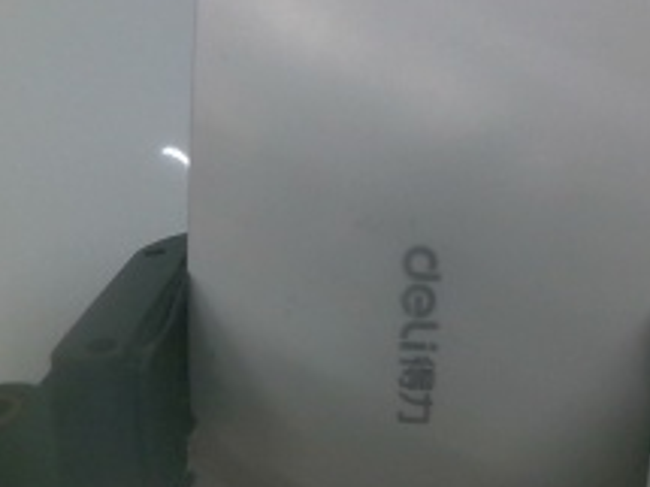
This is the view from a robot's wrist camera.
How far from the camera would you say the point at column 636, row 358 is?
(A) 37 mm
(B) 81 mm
B
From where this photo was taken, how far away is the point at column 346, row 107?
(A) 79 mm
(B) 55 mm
A
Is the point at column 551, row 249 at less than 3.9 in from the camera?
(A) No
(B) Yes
B
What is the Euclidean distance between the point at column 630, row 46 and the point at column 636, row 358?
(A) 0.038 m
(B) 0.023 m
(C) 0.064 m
A
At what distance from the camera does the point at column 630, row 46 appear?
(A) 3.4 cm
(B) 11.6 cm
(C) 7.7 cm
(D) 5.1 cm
C
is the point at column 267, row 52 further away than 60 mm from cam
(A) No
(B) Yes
B
